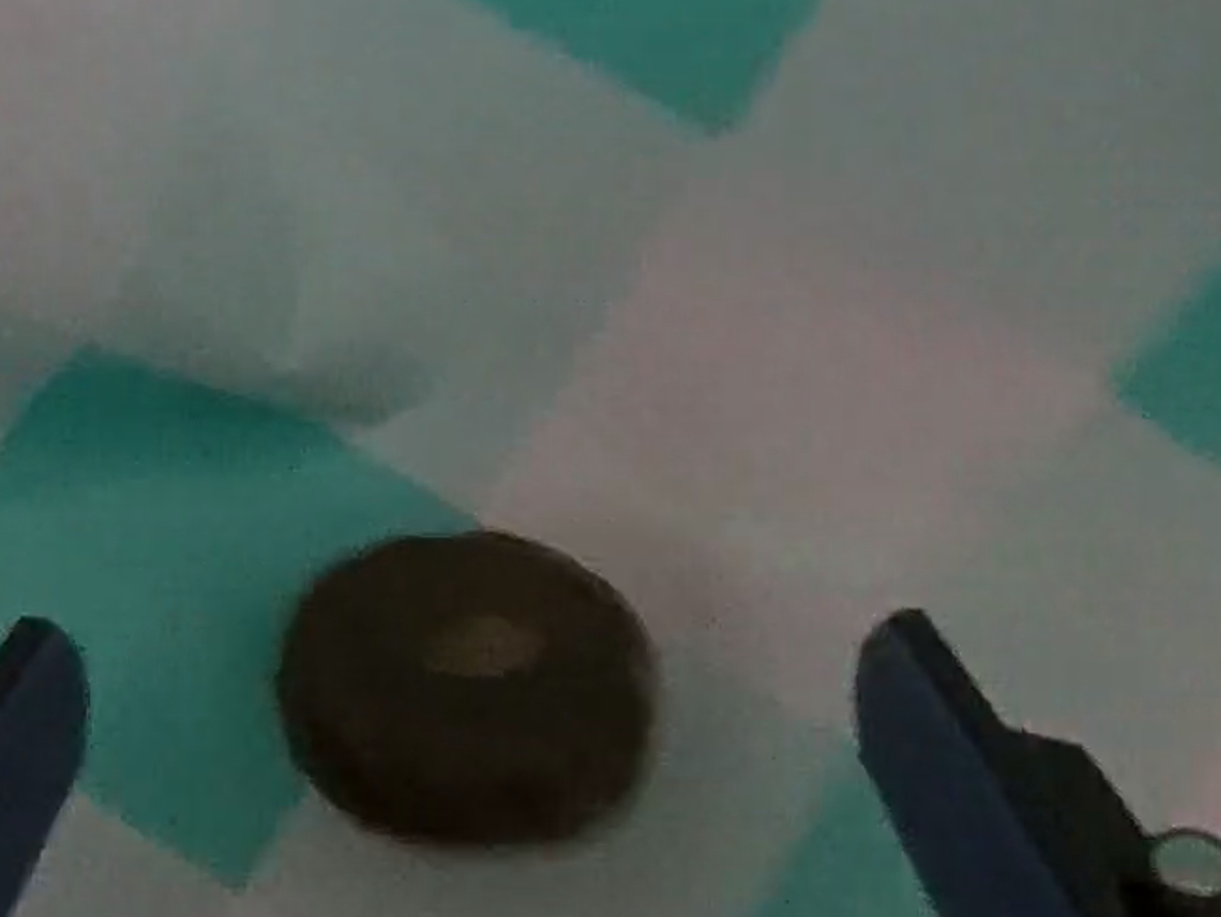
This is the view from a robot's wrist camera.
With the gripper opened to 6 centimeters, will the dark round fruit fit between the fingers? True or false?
true
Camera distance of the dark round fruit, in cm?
roughly 11.5 centimeters
